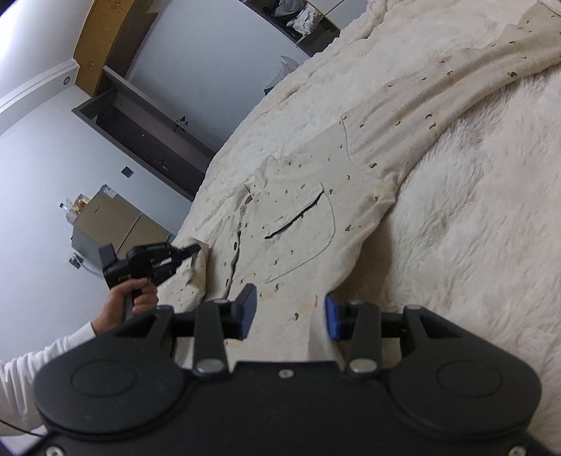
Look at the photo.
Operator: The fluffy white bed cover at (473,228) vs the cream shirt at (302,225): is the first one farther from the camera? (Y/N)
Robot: N
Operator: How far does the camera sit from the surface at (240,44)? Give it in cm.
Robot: About 191.3 cm.
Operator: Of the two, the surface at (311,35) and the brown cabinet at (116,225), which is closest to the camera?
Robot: The brown cabinet at (116,225) is closer to the camera.
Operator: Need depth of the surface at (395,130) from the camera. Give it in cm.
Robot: It's 27.0 cm away.
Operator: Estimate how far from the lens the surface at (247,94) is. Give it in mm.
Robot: About 2316 mm from the camera.
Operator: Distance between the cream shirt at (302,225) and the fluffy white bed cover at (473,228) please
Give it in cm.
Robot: Best guess: 21.7 cm.
